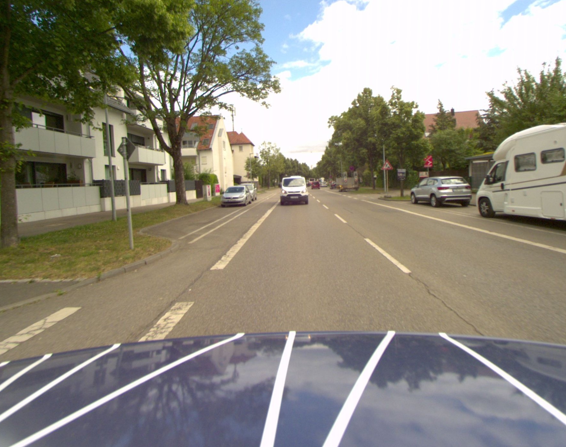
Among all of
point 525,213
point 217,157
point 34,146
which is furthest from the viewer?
point 217,157

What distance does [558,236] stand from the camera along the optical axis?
7536mm

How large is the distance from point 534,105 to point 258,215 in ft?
50.5

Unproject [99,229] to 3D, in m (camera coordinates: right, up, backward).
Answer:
(-6.75, -0.15, -11.14)

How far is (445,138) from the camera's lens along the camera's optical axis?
28.4 metres

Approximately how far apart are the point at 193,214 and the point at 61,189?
8.07 m

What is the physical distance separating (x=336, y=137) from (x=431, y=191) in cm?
3964

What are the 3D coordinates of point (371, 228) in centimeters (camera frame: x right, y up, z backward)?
(302, -16, -996)

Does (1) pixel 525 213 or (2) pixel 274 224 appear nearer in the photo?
(1) pixel 525 213

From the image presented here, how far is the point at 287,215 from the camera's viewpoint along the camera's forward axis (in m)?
14.7

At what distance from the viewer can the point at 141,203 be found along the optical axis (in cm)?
2193

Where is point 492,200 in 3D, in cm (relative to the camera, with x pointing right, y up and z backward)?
(737, 84, -1001)

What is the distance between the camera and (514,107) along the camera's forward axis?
14795mm

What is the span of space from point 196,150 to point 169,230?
102 feet

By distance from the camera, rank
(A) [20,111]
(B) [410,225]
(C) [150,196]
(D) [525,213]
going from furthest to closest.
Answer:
(C) [150,196], (B) [410,225], (D) [525,213], (A) [20,111]

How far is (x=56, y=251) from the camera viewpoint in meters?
7.75

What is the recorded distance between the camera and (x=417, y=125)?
19.4 metres

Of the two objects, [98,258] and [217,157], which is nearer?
[98,258]

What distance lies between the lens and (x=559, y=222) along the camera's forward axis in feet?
24.2

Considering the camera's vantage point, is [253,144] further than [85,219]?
Yes

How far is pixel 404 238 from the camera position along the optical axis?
828 centimetres

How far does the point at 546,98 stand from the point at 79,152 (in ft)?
82.6

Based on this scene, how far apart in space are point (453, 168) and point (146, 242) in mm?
30976
